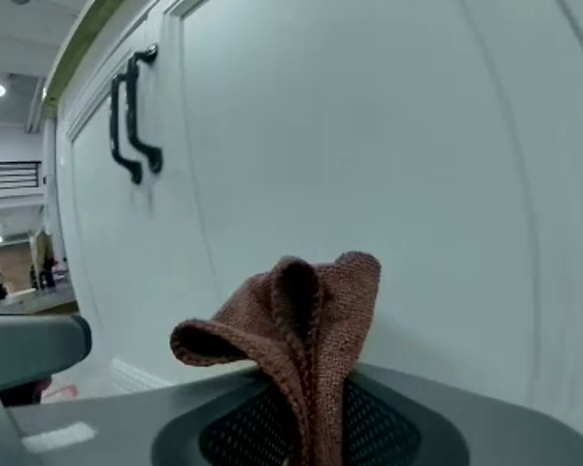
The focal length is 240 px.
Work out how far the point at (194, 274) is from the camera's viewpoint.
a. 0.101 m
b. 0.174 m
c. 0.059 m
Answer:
b
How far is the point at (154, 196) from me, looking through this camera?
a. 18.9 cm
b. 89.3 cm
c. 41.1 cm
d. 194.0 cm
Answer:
a
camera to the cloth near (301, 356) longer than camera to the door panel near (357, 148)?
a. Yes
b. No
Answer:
b
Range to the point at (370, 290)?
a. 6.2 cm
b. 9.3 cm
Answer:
b
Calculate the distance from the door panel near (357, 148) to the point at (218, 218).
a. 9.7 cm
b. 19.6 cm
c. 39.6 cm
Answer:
a
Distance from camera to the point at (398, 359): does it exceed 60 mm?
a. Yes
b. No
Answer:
a
